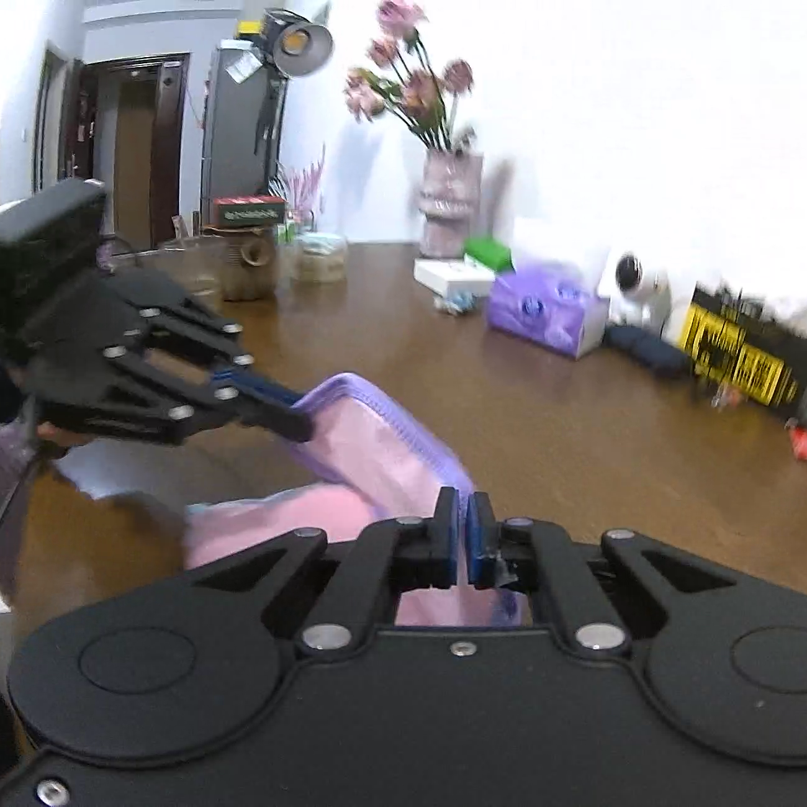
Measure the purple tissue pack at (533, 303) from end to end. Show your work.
Actual size ~ 15.8 cm
Opposite edges: (492, 288), (604, 329)
Apparent size = sqrt((604 - 492)**2 + (329 - 288)**2) = 119 px
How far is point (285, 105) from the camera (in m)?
2.509
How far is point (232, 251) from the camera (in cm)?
53.5
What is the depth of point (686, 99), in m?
0.557
